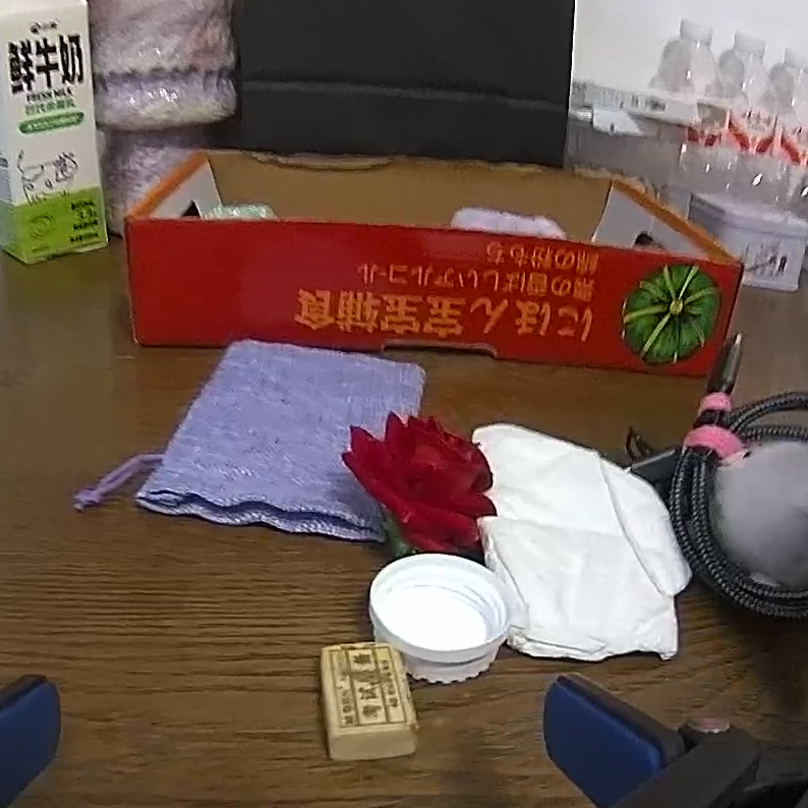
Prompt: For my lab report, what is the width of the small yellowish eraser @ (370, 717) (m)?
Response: 0.022

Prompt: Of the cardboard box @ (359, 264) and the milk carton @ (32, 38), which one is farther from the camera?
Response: milk carton

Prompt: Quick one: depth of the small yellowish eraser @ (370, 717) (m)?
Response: 0.184

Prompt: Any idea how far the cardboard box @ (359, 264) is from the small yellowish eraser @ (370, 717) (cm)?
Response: 24.7

